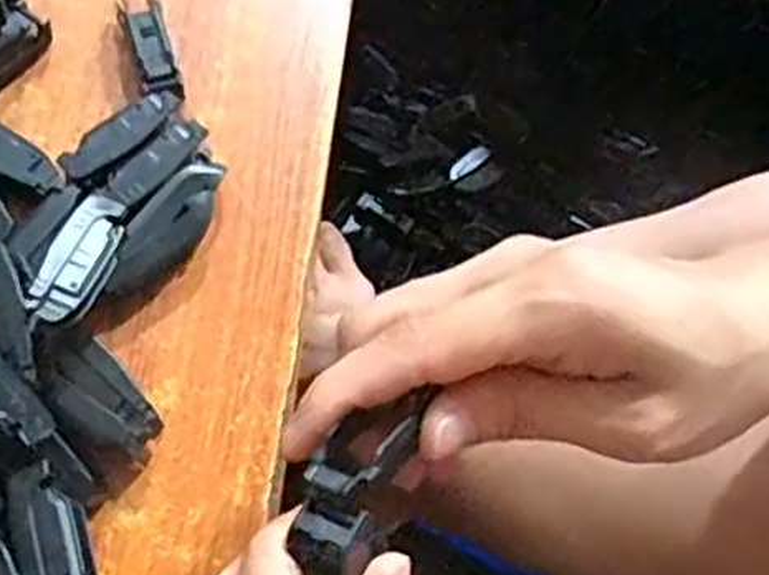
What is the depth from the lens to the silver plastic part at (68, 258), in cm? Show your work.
Edges: (111, 199), (45, 323)
Physical size parallel to the image plane ~ 4.5 cm
Size in the image = sqrt((111 - 45)**2 + (323 - 199)**2) = 140 px
Focal length ~ 920 px
Depth = focal length * physical size / size in the image = 920 * 4.5 / 140 = 29.6 cm
